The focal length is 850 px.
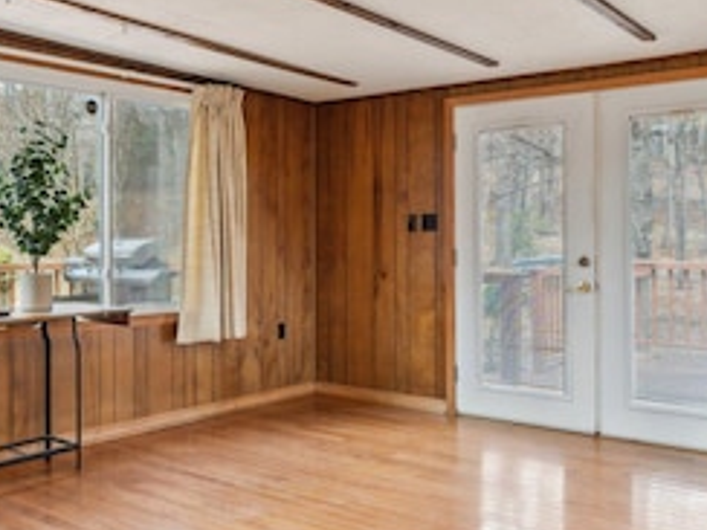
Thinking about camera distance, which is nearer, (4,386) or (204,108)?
(4,386)

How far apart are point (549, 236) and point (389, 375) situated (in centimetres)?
158

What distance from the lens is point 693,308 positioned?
5126 mm

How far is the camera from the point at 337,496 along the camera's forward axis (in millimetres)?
4070

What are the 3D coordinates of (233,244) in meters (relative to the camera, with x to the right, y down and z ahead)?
(-0.83, -0.14, 5.69)

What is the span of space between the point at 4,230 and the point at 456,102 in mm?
3110

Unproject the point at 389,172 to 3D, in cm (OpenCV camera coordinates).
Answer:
(23, -68, 626)

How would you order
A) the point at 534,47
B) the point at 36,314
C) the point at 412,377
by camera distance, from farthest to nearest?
the point at 412,377
the point at 534,47
the point at 36,314

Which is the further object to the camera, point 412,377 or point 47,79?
point 412,377

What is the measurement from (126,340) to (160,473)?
1.07 meters

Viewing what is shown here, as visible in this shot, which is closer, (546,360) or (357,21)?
(357,21)

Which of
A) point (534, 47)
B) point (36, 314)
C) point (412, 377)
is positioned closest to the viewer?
point (36, 314)

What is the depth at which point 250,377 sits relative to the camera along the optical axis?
20.1 ft

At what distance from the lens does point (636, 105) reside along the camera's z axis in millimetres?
5234

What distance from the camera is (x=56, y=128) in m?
4.67

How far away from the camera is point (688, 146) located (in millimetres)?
5105

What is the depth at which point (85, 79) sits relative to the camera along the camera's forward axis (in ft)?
15.7

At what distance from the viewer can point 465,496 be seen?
4.13 metres

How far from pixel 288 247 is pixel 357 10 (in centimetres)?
275

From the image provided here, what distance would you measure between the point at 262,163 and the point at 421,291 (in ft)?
4.75

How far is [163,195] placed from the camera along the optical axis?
549 cm

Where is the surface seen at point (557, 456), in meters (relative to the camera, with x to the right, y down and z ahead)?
(1.08, 1.03, 4.96)

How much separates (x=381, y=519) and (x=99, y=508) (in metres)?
1.24
